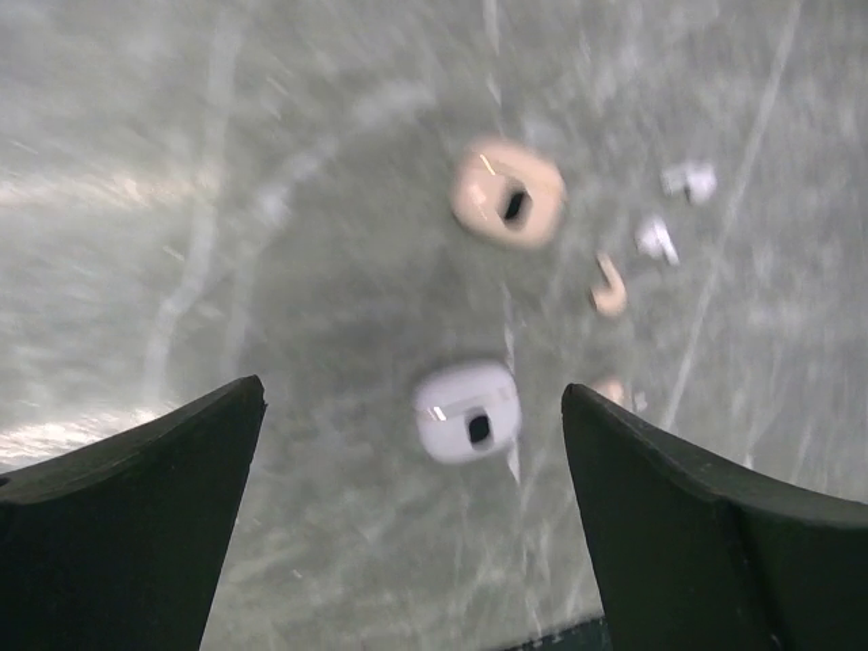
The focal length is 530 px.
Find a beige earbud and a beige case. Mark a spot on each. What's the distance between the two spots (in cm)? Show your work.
Beige earbud: at (610, 299), depth ≈ 28.7 cm
Beige case: at (507, 193), depth ≈ 24.6 cm
Difference across the image ≈ 7.7 cm
Depth difference = 28.7 - 24.6 = 4.1 cm
Straight-line distance = √(difference across the image² + depth difference²) = √(7.7² + 4.1²) = 8.7 cm
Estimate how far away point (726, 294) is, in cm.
32.8
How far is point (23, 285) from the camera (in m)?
0.211
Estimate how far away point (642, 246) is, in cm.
29.9
